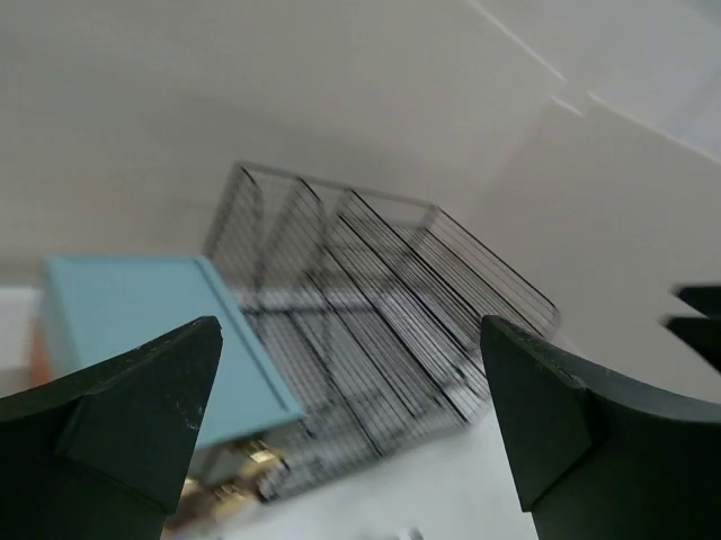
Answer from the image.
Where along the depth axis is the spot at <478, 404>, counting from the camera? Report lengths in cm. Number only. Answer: 81.3
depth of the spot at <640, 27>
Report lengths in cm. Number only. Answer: 85.5
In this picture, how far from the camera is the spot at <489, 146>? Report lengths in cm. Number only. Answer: 87.6
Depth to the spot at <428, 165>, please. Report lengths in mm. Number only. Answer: 819
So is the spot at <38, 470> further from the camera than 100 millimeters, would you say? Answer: No.
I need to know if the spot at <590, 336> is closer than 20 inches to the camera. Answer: No.
